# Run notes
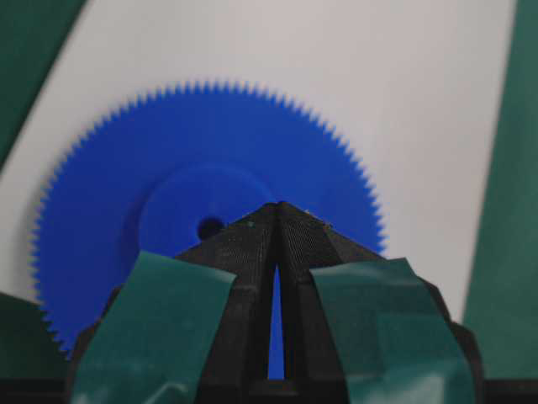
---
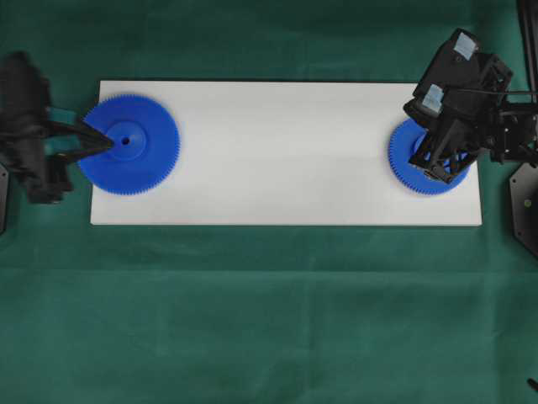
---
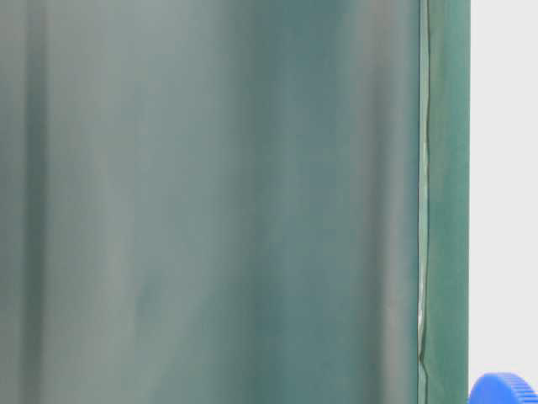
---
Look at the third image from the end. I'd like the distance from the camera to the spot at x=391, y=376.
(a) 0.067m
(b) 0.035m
a
